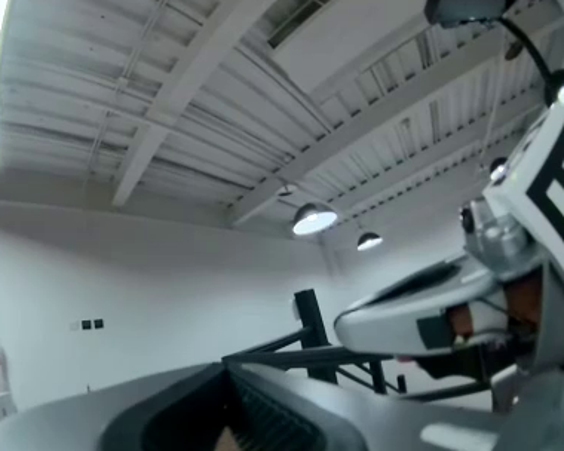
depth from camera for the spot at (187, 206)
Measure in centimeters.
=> 286.5cm
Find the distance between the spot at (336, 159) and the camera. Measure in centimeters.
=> 262.2cm
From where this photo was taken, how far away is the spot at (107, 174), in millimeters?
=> 1883mm
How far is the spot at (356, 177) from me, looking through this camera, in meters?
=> 3.891m
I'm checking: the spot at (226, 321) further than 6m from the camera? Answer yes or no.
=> no
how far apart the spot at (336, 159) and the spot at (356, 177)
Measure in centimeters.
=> 142.4cm
